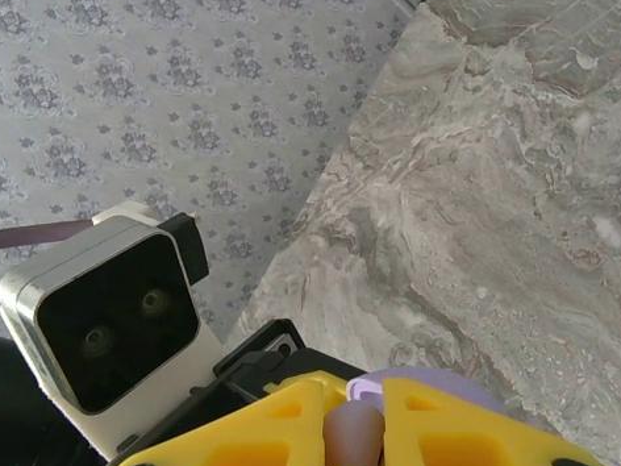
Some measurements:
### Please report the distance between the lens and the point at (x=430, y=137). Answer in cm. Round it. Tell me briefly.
It's roughly 58 centimeters from the lens.

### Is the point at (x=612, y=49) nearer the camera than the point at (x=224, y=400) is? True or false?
false

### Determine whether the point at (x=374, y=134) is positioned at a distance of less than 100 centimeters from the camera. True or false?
true

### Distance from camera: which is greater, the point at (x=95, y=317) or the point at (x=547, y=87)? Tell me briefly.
Farther: the point at (x=547, y=87)

